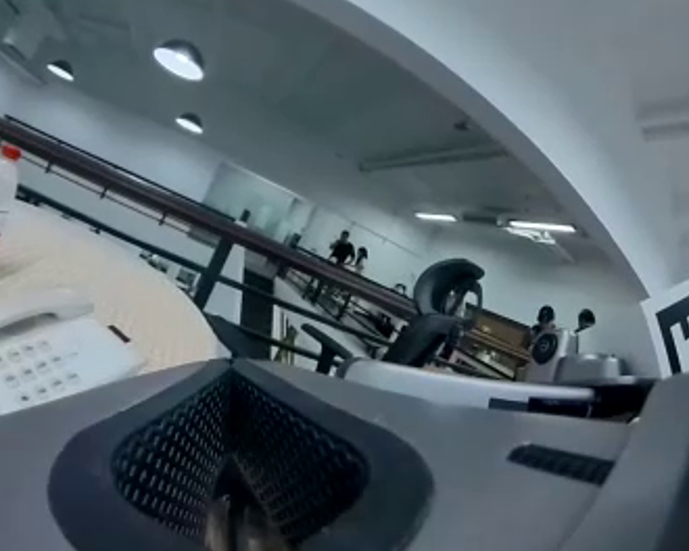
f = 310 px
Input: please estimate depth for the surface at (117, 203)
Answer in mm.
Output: Roughly 5341mm from the viewpoint.
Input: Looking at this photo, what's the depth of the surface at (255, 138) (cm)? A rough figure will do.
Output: 539cm, roughly.
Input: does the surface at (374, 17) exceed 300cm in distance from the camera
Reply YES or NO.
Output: NO
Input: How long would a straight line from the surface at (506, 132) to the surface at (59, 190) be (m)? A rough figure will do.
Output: Just about 7.41m.
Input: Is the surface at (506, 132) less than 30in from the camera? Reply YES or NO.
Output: NO
